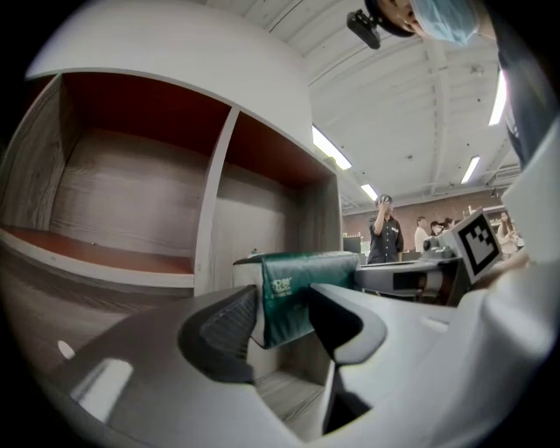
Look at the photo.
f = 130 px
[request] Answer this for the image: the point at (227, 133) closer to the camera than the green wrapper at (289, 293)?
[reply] No.
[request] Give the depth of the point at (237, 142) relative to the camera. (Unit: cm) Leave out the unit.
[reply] 20.3
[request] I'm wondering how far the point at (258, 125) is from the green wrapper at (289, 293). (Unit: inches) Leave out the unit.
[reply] 8.6
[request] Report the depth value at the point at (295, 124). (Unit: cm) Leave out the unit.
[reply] 44.5
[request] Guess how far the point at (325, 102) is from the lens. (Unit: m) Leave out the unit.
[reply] 1.345
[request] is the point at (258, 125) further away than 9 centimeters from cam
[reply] Yes.
